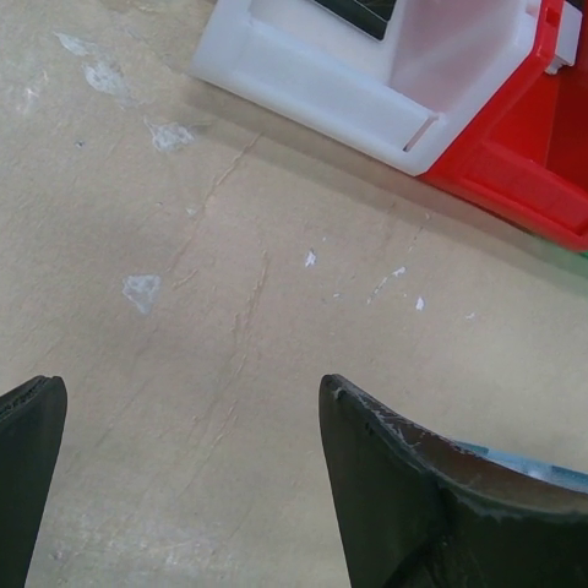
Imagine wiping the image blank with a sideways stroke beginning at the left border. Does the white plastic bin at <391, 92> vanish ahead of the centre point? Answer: no
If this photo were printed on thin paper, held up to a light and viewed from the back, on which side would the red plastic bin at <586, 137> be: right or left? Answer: left
